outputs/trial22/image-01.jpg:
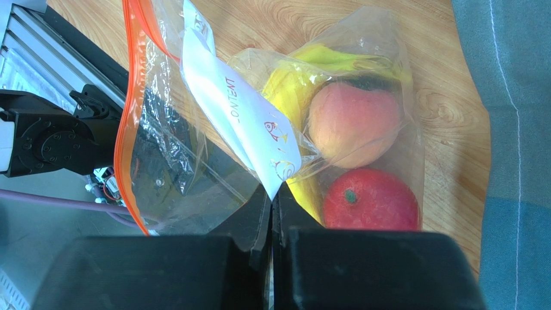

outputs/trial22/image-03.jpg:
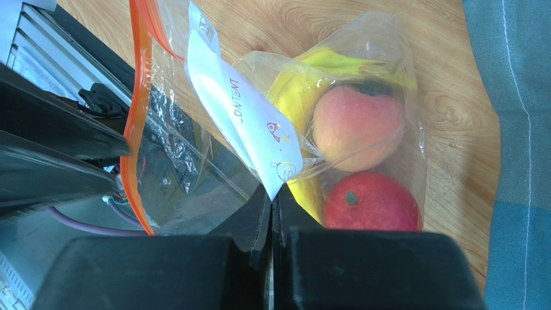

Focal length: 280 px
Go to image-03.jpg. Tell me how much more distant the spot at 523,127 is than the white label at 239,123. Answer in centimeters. The camera's distance to the spot at 523,127 is greater than its distance to the white label at 239,123 by 5.6 centimeters.
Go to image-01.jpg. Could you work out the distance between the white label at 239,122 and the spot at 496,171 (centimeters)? As the crow flies, the white label at 239,122 to the spot at 496,171 is 18.3 centimeters.
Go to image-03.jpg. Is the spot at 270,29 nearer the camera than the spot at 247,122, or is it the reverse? Depth-wise, of the spot at 270,29 and the spot at 247,122, the nearer is the spot at 247,122.
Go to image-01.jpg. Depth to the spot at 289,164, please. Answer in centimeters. The spot at 289,164 lies at roughly 11.7 centimeters from the camera.
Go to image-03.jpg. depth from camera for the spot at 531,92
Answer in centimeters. Seen from the camera, the spot at 531,92 lies at a depth of 15.7 centimeters.
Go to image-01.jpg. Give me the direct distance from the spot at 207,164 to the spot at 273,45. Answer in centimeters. The vector from the spot at 207,164 to the spot at 273,45 has a length of 15.2 centimeters.
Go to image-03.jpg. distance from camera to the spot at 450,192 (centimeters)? The distance from the camera to the spot at 450,192 is 25.2 centimeters.
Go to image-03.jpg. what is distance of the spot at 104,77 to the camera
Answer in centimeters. The spot at 104,77 sits 40.3 centimeters from the camera.
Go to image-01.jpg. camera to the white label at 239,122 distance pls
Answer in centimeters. The white label at 239,122 is at a depth of 11.0 centimeters.
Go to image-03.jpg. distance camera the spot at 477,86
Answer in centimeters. The z-distance from the camera to the spot at 477,86 is 23.5 centimeters.
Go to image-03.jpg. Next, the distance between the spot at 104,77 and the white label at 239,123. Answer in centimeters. distance from the spot at 104,77 to the white label at 239,123 is roughly 38.5 centimeters
